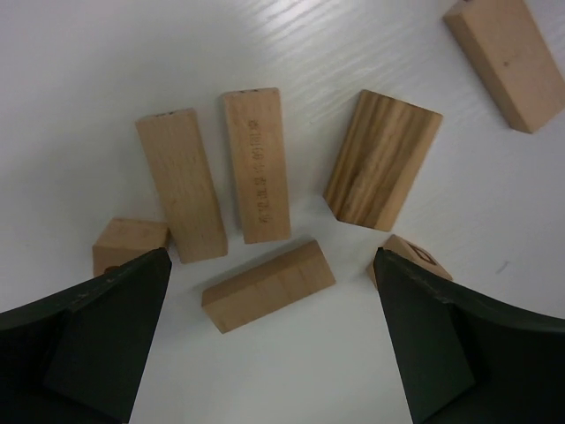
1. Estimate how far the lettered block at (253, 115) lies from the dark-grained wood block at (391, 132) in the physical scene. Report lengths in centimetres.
roughly 6.1 centimetres
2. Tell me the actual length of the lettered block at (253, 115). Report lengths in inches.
It's about 2.9 inches long.
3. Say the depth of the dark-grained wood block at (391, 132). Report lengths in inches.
5.9 inches, roughly.
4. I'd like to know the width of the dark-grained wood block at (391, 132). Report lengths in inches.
About 1.4 inches, judging by the image.
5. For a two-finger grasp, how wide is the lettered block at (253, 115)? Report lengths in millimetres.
It's about 24 millimetres across.
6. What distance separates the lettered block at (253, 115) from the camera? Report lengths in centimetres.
Estimated at 15.3 centimetres.
